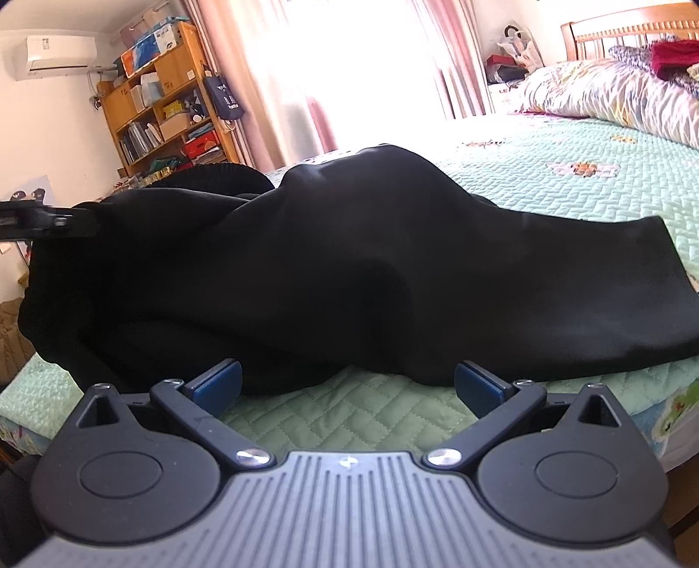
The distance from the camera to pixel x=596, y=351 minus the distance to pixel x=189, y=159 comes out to -2.061 m.
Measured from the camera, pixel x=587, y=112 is 0.807 m away.
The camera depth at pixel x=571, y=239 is 0.234 m.
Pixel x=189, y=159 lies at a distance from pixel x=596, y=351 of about 2.706 m.
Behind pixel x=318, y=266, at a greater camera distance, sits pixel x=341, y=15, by 1.774 m.
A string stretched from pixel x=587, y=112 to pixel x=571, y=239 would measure 1.039 m.
